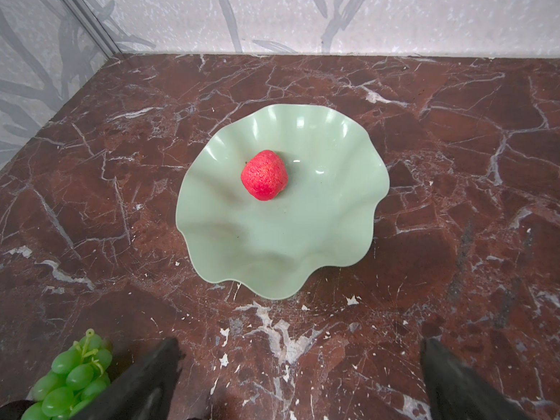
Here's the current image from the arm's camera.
<question>Find the distance between the spot at (430, 143) and the camera.</question>
<answer>31.1 cm</answer>
<question>Find the distance between the pale green scalloped fruit bowl seen at (277, 268) and the camera.</question>
<answer>25.3 cm</answer>
<question>Find the distance between the small red apple seen at (264, 175) and the camera.</question>
<answer>28.9 cm</answer>
<question>Find the distance between the spot at (261, 405) and the camera.</question>
<answer>22.7 cm</answer>
